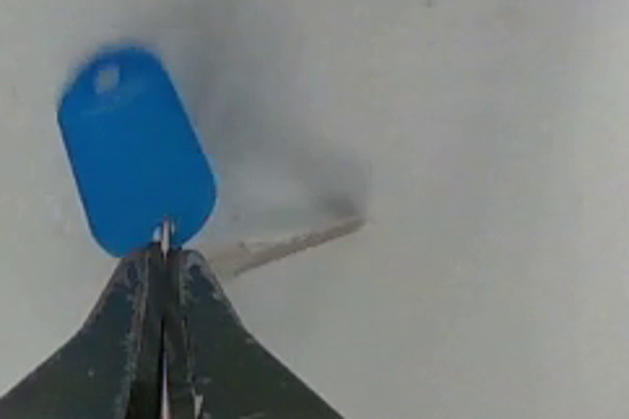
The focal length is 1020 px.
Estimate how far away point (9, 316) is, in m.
0.205
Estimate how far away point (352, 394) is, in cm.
20.1
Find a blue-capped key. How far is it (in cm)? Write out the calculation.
Position in the image: (128, 139)
Endpoints: (102, 54), (159, 224)
Span in pixels = sqrt((159 - 102)^2 + (224 - 54)^2) = 179 px
Real span ≈ 3.4 cm
Depth = focal length * real span / span in pixels = 1020 * 3.4 / 179 = 19.4 cm
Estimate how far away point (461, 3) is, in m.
0.190
